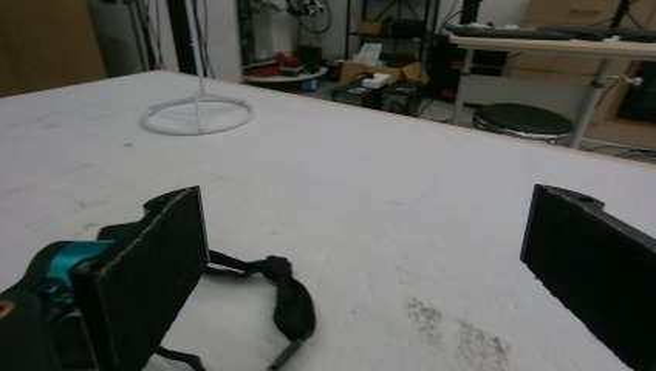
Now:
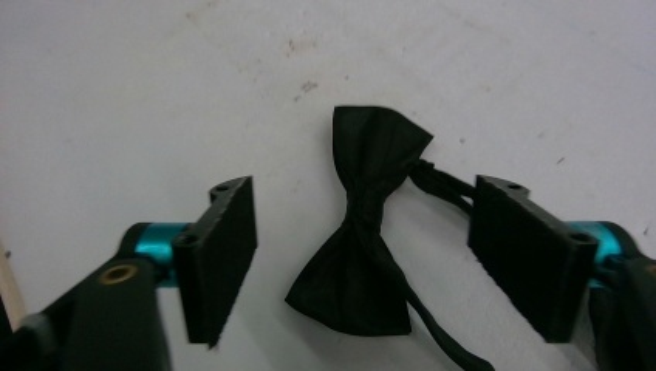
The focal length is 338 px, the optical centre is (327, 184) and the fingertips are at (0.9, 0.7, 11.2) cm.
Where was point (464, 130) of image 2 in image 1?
[211, 229]
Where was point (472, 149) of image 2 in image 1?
[215, 238]
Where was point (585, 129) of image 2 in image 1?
[290, 215]
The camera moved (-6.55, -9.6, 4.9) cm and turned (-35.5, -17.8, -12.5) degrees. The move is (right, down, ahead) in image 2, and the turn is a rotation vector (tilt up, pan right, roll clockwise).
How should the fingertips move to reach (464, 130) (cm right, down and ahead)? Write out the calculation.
Same point in image 1: (211, 229)
Lens distortion: small
Corrected for the turn = (211, 229) rotated by (35.5, 17.8, 12.5) degrees = (332, -9)
Parallax in y = -9 - 130 = -139 px
Pixels from centre = -9 - 184 = -193 px
Depth = (focal length * move down - pixels from centre * move ahead) / parallax = (338 * (-9.6) - (-193) * 4.9) / (-139) = (-3244.8 - (-945.7)) / (-139) = -2299.1 / (-139) = 16.5 cm
Right of the camera = (x - centre x) * depth / focal length = (464 - 327) * 16.5 / 338 = 6.7 cm
Down from the camera = (y - centre y) * depth / focal length = (130 - 184) * 16.5 / 338 = -2.6 cm
From the fingertips = (right, down, depth) - fingertips = (6.7, -2.6, 16.5) - (0.9, 0.7, 11.2) = (5.8, -3.3, 5.3) cm
Would closing now pinch that exact spot? no
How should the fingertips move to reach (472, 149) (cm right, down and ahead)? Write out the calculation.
Same point in image 1: (215, 238)
Lens distortion: small
Corrected for the turn = (215, 238) rotated by (35.5, 17.8, 12.5) degrees = (335, 3)
Parallax in y = 3 - 149 = -146 px
Pixels from centre = 3 - 184 = -181 px
Depth = (focal length * move down - pixels from centre * move ahead) / parallax = (338 * (-9.6) - (-181) * 4.9) / (-146) = (-3244.8 - (-886.9)) / (-146) = -2357.9 / (-146) = 16.2 cm
Right of the camera = (x - centre x) * depth / focal length = (472 - 327) * 16.2 / 338 = 6.9 cm
Down from the camera = (y - centre y) * depth / focal length = (149 - 184) * 16.2 / 338 = -1.7 cm
From the fingertips = (right, down, depth) - fingertips = (6.9, -1.7, 16.2) - (0.9, 0.7, 11.2) = (6.0, -2.4, 5.0) cm
Would closing now pinch that exact spot? no
